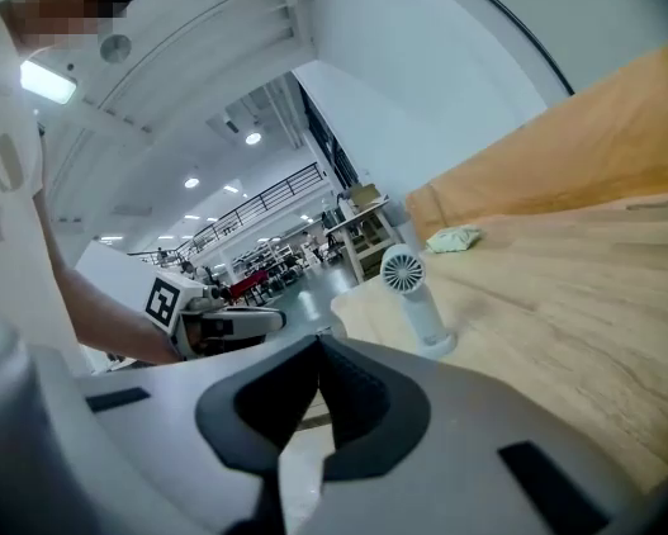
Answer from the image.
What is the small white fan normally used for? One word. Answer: Cooling
How far does the camera sit from the fan @ 408,284? Answer: roughly 0.8 feet
In this picture, how far from the camera is the point at 429,204? Answer: roughly 3.7 feet
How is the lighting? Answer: The room is brightly lit, with ceiling lights on.
What's the camera's distance to the point at 307,198? Answer: roughly 16.8 feet
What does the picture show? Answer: A gripper's view of a wooden surface with a small white fan and a crumpled pale green item on it, in a large bright room with a railed upper level.
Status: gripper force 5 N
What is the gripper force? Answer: 5 N
